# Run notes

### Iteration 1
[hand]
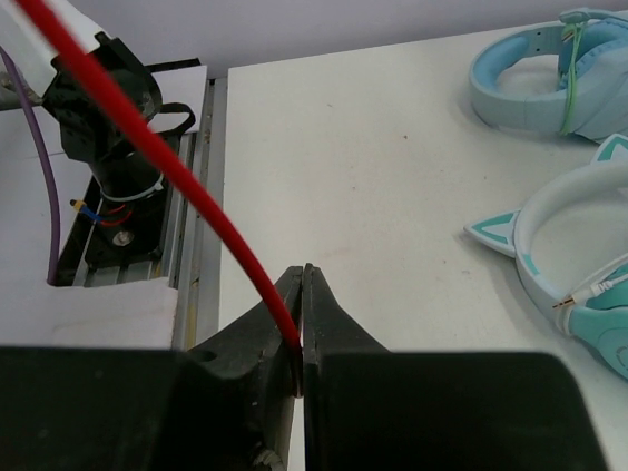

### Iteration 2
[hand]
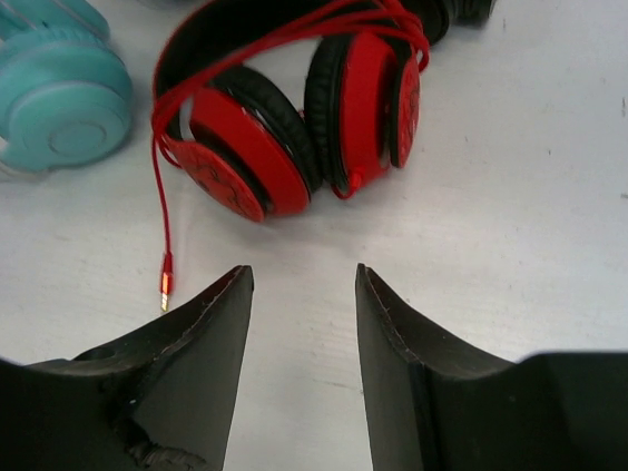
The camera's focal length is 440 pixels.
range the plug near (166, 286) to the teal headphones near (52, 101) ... 0.12 m
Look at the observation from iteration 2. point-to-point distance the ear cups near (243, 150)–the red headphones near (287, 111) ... 0.03 m
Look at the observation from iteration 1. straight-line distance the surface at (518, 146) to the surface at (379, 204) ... 0.17 m
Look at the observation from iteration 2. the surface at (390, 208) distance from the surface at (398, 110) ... 0.08 m
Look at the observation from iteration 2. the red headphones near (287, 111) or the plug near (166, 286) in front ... The red headphones
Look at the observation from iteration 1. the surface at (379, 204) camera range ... 0.42 m
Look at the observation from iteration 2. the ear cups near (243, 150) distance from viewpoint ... 0.21 m
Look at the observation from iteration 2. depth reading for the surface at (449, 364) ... 0.07 m
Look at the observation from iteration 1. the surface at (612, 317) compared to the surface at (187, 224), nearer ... The surface at (612, 317)
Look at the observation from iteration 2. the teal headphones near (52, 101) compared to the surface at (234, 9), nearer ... The teal headphones near (52, 101)
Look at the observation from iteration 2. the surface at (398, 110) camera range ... 0.22 m
